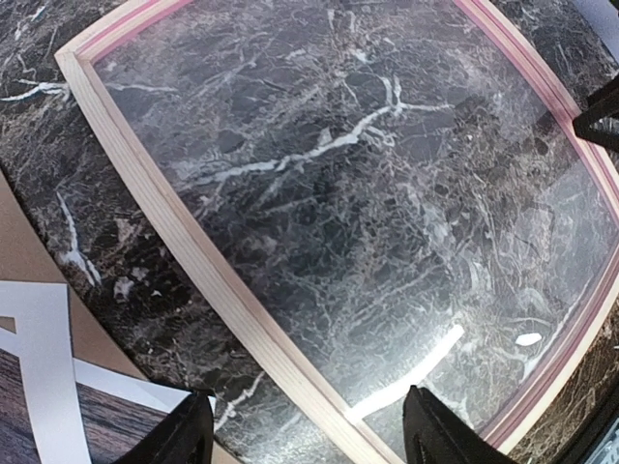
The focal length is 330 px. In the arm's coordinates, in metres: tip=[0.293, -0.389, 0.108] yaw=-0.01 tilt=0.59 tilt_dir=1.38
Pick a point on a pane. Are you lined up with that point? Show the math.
Pane: at (377, 171)
Spot straight below the gripper: (289, 352)
Error right in the image ≈ 0.057 m
Error up in the image ≈ 0.108 m
Image right, in the arm's axes = (cos(yaw), sin(yaw)) = (cos(-0.01), sin(-0.01)) = (1.000, -0.010)
Image up, in the arm's axes = (-sin(yaw), cos(yaw)) = (0.010, 1.000)
Move = error right · image right + error up · image up = 0.057 · (1.000, -0.010) + 0.108 · (0.010, 1.000) = (0.058, 0.107) m
Target = tip + move = (0.293, -0.389) + (0.058, 0.107) = (0.351, -0.282) m
Length of the move = √(0.058² + 0.107²) = 0.122 m
Lined up (within 0.02 m)? 0.122 ≥ 0.02, so no
